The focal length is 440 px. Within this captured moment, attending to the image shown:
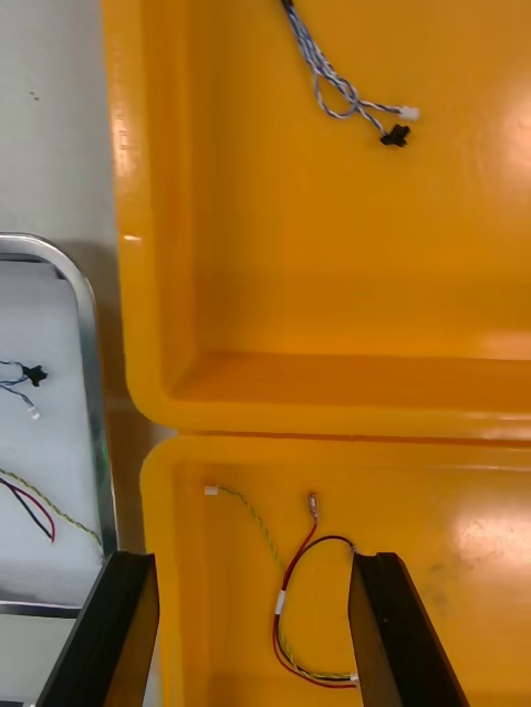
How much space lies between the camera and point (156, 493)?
8.75 inches

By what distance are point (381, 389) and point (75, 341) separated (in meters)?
0.180

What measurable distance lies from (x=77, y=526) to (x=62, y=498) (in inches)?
0.89

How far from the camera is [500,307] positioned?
247 mm

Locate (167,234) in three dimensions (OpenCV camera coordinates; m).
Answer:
(-0.042, -0.057, 0.208)

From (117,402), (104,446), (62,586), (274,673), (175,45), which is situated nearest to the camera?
(175,45)

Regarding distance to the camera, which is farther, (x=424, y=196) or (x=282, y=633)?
(x=282, y=633)

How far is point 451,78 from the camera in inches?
8.47

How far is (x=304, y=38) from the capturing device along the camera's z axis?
0.211 m

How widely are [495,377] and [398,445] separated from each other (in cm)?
7.6

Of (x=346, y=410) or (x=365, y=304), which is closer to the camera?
(x=346, y=410)

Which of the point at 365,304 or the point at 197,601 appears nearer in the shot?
the point at 365,304

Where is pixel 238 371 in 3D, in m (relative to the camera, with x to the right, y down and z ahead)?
(-0.010, 0.010, 0.242)

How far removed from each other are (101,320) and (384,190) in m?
0.181

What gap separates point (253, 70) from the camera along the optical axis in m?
0.220

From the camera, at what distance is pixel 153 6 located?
0.581ft

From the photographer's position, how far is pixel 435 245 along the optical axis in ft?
0.786

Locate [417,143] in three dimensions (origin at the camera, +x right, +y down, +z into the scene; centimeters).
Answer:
(8.4, -10.9, 22.5)

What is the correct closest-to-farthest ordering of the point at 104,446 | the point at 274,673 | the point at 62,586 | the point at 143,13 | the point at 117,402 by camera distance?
the point at 143,13 < the point at 104,446 < the point at 117,402 < the point at 62,586 < the point at 274,673

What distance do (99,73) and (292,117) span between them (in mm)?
105

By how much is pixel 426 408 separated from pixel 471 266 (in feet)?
0.306

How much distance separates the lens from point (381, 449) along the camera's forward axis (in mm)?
208

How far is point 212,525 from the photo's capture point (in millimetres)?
302
